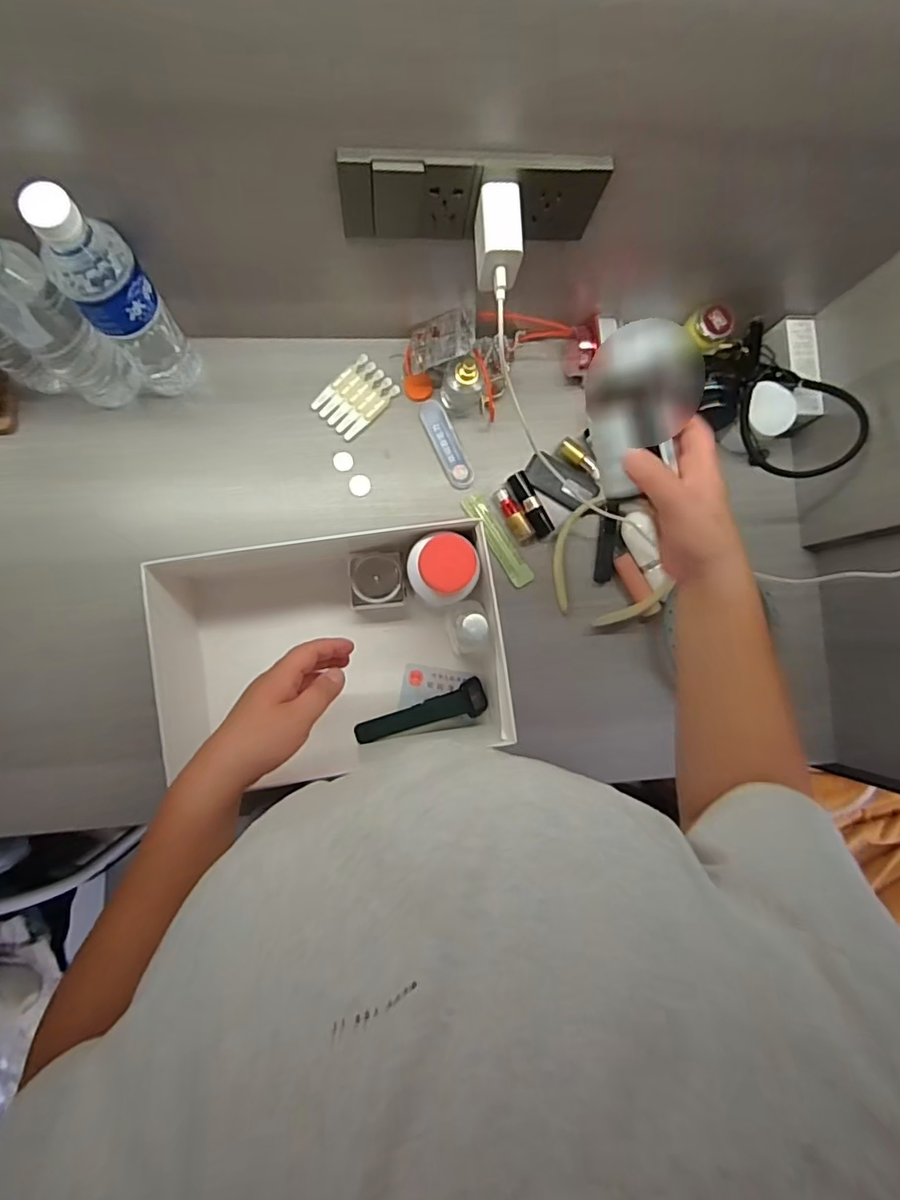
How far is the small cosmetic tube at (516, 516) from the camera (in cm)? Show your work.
Edge pixels: (497, 490), (528, 542)
Physical span ~ 6.6 cm
Span in pixels = sqrt((528 - 497)**2 + (542 - 490)**2) = 61 px
Focal length ~ 560 px
Distance = focal length * physical span / span in pixels = 560 * 6.6 / 61 = 60.6 cm
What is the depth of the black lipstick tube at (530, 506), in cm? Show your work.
Edge pixels: (512, 474), (548, 536)
Physical span ~ 7.9 cm
Span in pixels = sqrt((548 - 512)**2 + (536 - 474)**2) = 72 px
Distance = focal length * physical span / span in pixels = 560 * 7.9 / 72 = 61.4 cm
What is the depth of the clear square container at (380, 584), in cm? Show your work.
Edge pixels: (377, 550), (377, 610)
Physical span ~ 6.1 cm
Span in pixels = 610 - 550 = 60 px
Distance = focal length * physical span / span in pixels = 560 * 6.1 / 60 = 56.9 cm
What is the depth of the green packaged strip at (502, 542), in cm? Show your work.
Edge pixels: (471, 495), (526, 586)
Physical span ~ 11.6 cm
Span in pixels = sqrt((526 - 471)**2 + (586 - 495)**2) = 106 px
Distance = focal length * physical span / span in pixels = 560 * 11.6 / 106 = 61.3 cm
